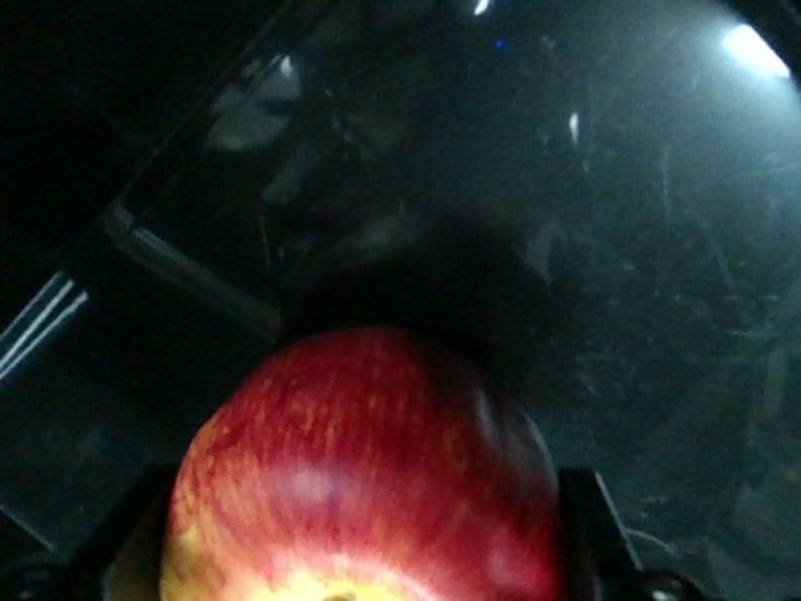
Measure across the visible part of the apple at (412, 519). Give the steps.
Actual size ≈ 6.5 cm
Edge pixels: (168, 519), (558, 519)
Apparent size = 558 - 168 = 390 px
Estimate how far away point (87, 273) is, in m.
0.181
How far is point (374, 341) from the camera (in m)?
0.148
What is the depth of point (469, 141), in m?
0.163
